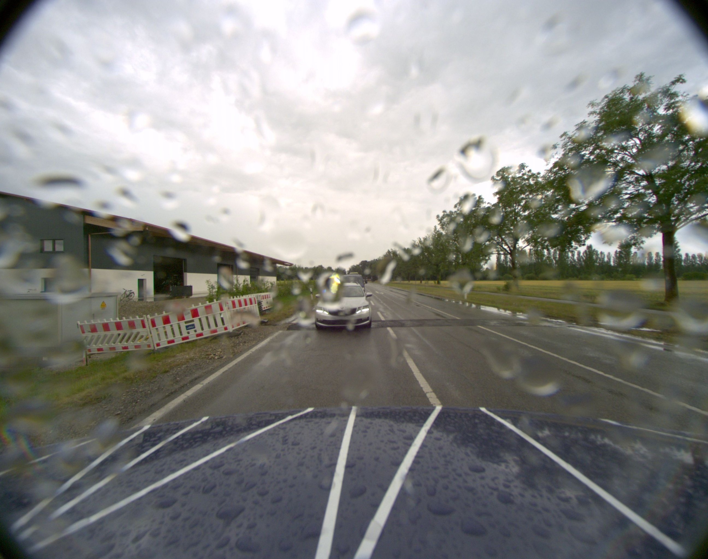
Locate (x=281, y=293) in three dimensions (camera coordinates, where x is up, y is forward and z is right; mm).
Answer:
(-1107, 25129, -7476)

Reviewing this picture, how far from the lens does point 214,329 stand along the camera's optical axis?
31.0 feet

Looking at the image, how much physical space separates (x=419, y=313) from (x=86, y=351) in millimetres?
12562

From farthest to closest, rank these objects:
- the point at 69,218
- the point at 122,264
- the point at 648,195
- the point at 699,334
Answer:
the point at 122,264 → the point at 69,218 → the point at 648,195 → the point at 699,334

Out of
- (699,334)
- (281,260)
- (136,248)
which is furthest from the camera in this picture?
(281,260)

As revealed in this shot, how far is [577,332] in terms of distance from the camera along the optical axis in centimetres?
764

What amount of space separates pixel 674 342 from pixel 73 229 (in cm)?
3700

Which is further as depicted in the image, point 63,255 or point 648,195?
point 63,255

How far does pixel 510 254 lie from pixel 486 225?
5321 mm

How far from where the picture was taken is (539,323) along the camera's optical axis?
9.18 meters

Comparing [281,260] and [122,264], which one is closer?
[122,264]

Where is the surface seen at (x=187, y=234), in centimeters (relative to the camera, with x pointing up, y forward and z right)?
(530, 2773, -1876)

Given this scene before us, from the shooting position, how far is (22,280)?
21844 mm

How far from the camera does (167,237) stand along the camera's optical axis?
94.4 feet

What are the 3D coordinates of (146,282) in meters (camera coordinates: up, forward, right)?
(0.04, 28.40, -23.90)

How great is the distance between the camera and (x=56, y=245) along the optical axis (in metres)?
22.0

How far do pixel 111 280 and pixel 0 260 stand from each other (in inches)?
312

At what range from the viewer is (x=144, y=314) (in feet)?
44.8

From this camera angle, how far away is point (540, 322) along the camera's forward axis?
9.26 metres

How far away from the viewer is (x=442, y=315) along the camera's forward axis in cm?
1091

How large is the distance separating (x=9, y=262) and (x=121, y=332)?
28427 millimetres

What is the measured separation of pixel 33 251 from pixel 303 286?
84.2 feet

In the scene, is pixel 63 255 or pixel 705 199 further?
pixel 63 255
